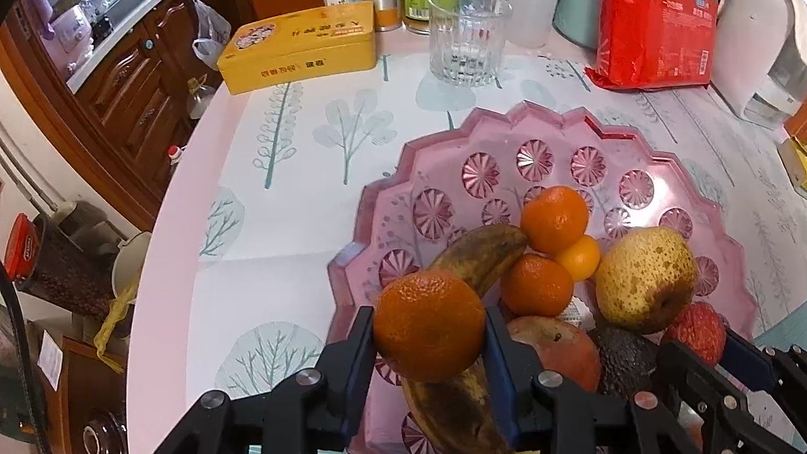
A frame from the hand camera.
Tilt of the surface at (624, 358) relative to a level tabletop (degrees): 37
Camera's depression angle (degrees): 61
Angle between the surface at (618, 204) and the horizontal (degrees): 39
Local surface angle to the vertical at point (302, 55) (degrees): 13
